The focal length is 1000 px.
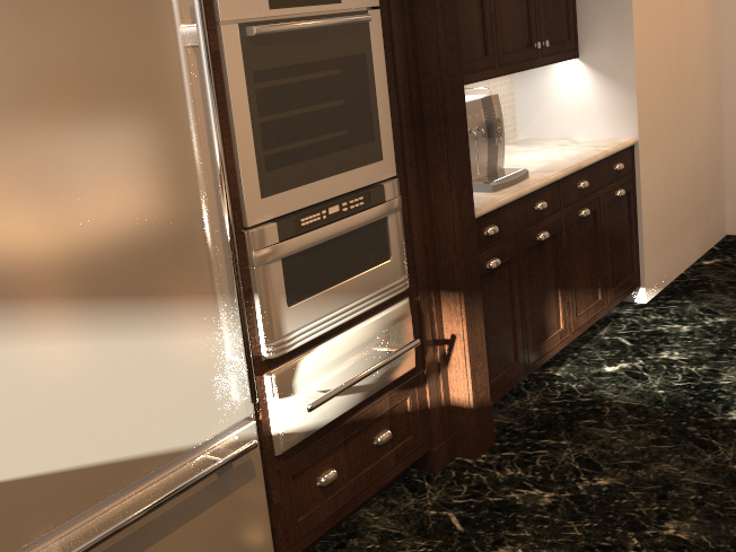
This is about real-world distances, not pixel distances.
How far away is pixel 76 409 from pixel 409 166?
59.9 inches

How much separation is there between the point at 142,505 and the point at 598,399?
2.25m

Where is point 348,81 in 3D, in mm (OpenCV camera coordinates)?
(-62, -616, 3137)

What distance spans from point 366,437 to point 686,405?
1469mm

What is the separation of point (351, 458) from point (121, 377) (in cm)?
106

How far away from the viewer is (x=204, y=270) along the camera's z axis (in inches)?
106

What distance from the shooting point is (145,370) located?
8.36 ft

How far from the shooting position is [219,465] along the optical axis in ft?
8.94

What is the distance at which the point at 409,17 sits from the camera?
3.39 meters

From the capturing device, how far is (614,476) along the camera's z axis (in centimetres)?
355

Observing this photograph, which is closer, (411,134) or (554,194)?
(411,134)

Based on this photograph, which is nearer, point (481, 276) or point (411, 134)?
point (411, 134)

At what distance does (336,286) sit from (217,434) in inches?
24.5

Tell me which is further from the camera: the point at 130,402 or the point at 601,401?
the point at 601,401

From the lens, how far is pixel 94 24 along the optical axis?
2337 millimetres

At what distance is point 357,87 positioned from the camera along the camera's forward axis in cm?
318

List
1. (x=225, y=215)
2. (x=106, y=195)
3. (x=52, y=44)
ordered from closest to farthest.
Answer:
1. (x=52, y=44)
2. (x=106, y=195)
3. (x=225, y=215)

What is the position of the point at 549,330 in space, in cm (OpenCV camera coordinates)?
(81, 24, 446)

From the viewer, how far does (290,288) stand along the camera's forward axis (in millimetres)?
2956

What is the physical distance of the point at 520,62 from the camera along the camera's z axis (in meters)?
4.66

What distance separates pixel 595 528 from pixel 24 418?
185cm

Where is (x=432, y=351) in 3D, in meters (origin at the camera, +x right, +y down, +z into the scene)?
(0.24, 0.28, 3.67)

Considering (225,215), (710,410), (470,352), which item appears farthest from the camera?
(710,410)
